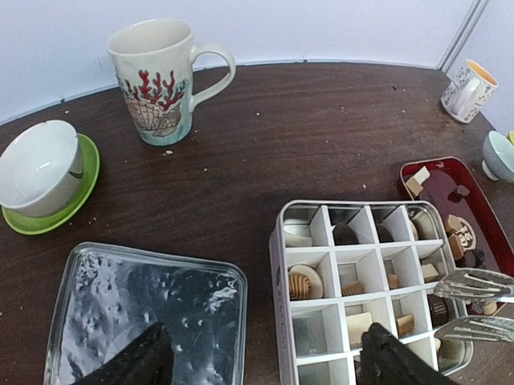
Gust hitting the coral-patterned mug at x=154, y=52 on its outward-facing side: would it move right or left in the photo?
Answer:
right
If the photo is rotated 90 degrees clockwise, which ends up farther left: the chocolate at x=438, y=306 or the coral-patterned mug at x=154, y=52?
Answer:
the chocolate
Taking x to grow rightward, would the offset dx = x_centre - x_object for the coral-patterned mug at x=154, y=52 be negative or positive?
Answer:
positive
